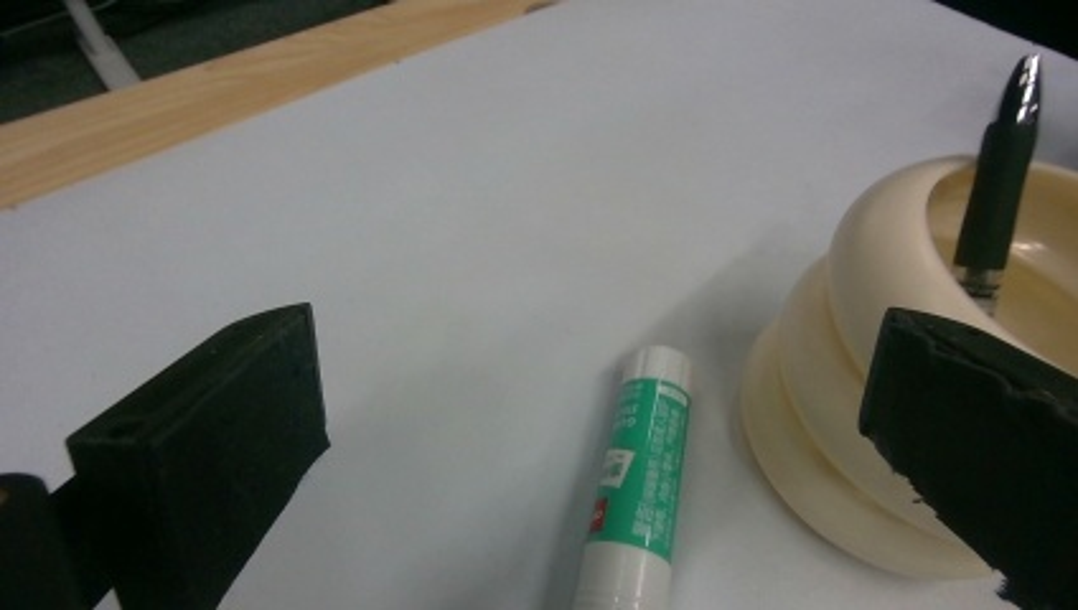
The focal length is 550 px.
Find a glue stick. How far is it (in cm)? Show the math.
Position in the image: (636, 491)
Edge pixels: (601, 475), (680, 484)
Apparent size = sqrt((680 - 601)^2 + (484 - 475)^2) = 80 px
Real size: about 2.4 cm
Depth = focal length * real size / apparent size = 550 * 2.4 / 80 = 16.5 cm
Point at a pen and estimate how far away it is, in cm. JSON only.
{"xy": [1000, 191], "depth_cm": 15.0}
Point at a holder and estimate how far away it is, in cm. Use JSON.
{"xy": [825, 410], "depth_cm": 15.4}
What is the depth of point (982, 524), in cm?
6.8
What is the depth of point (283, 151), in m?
0.275
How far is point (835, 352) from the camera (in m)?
0.149
